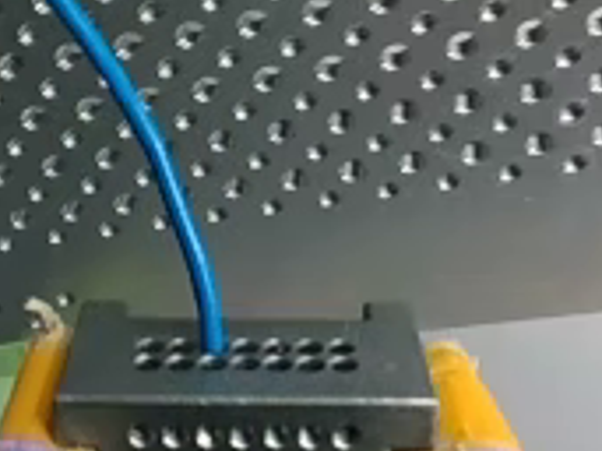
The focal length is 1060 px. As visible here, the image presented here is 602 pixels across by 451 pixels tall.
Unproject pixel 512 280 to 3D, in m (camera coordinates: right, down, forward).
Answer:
(0.075, 0.019, 0.383)

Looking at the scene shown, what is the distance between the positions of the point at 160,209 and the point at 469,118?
111mm

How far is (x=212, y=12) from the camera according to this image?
1.049 feet

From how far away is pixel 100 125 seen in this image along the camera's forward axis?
0.347 meters

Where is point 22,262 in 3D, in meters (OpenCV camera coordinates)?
(-0.103, 0.014, 0.388)

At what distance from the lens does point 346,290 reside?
389 mm

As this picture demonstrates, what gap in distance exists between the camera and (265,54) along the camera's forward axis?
0.328m

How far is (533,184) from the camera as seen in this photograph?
35.6 cm

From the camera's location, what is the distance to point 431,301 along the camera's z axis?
1.283 ft

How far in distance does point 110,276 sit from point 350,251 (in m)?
0.090

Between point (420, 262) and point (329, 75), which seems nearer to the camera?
point (329, 75)

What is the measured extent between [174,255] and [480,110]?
0.121 m

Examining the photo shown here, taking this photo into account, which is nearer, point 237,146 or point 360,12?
point 360,12

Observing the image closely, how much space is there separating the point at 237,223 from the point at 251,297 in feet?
0.118

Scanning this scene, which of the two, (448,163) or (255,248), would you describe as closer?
(448,163)

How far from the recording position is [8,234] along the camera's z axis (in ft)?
1.245

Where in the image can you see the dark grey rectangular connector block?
[237,399]

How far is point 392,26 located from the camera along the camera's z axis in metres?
0.321
